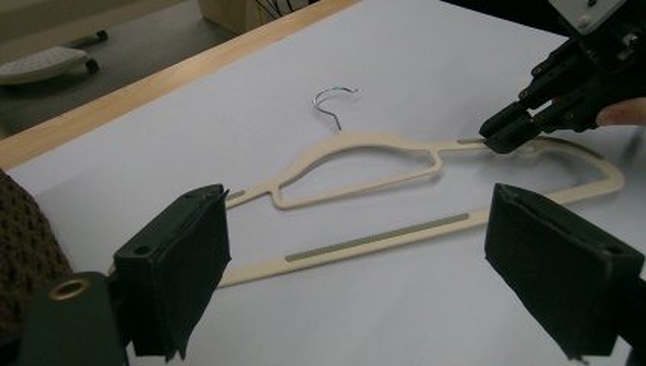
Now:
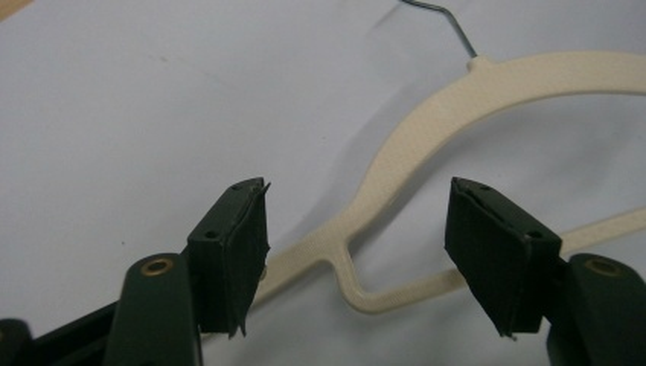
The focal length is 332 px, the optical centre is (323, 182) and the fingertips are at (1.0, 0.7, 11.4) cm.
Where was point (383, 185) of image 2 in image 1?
[297, 167]
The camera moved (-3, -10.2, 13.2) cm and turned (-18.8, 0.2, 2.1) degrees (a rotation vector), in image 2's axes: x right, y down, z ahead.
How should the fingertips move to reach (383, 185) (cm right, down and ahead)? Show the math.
Match in image 1: (297, 167)
Lens distortion: small
Without the rotation = (297, 167) rotated by (18.8, -0.2, -2.1) degrees = (291, 53)
Disparity in y = 53 - 185 = -132 px
Pixels from centre = 53 - 182 = -129 px
Depth = (focal length * move down - pixels from centre * move ahead) / disparity = (332 * (-10.2) - (-129) * 13.2) / (-132) = (-3386.4 - (-1702.8)) / (-132) = -1683.6 / (-132) = 12.8 cm
Right of the camera = (x - centre x) * depth / focal length = (383 - 323) * 12.8 / 332 = 2.3 cm
Down from the camera = (y - centre y) * depth / focal length = (185 - 182) * 12.8 / 332 = 0.1 cm
From the fingertips = (right, down, depth) - fingertips = (2.3, 0.1, 12.8) - (1.0, 0.7, 11.4) = (1.3, -0.6, 1.4) cm
Between the fingers? no
